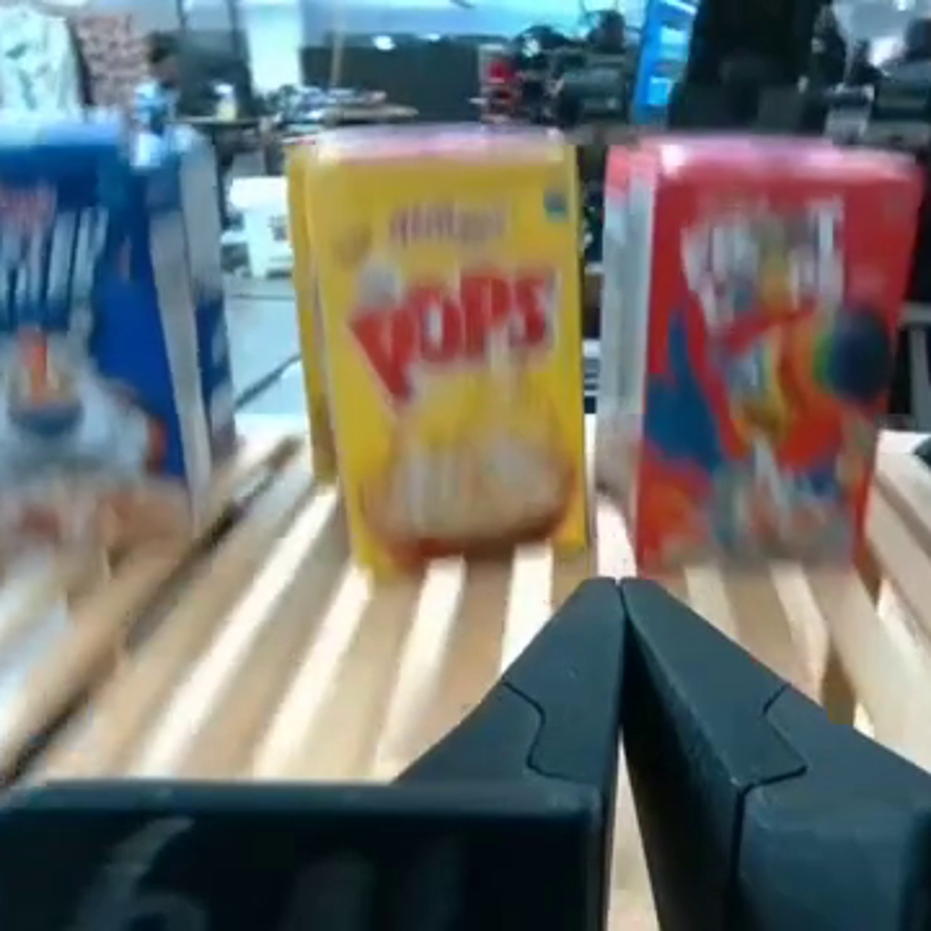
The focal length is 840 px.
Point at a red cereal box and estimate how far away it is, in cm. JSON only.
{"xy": [759, 223], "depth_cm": 21.9}
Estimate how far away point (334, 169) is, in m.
0.216
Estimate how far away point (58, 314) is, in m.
0.242
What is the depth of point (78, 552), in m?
0.272
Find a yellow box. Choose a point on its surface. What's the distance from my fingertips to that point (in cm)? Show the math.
Where the fingertips would meet: pixel (626, 618), depth ≈ 11.0 cm
Yellow box: pixel (443, 205), depth ≈ 22.6 cm
Ahead = object depth - fingertip depth = 22.6 - 11.0 = 11.6 cm
Right of the fingertips ≈ -3.8 cm
Down from the fingertips ≈ -9.1 cm
Straight-line distance = √(ahead² + right² + down²) = √(11.6² + (-3.8)² + (-9.1)²) = 15.2 cm
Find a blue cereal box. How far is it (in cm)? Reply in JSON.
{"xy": [16, 208], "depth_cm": 22.9}
